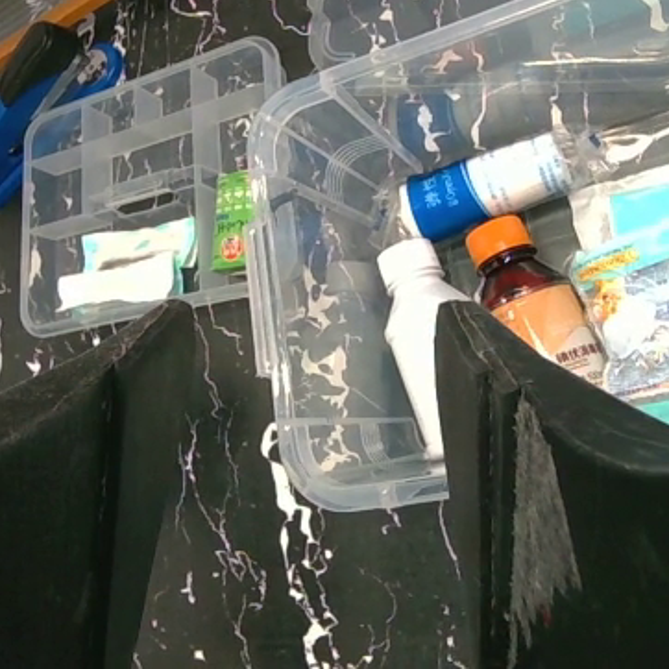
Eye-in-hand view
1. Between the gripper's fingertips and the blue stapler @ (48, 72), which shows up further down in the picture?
The gripper's fingertips
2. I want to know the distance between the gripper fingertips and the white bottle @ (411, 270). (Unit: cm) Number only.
20.4
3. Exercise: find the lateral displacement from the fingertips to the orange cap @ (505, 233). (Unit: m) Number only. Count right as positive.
+0.081
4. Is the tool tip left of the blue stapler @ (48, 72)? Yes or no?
No
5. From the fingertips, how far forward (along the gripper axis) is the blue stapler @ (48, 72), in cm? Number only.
31.0
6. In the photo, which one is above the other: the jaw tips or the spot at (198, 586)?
The jaw tips
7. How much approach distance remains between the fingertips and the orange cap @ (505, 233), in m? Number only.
0.129
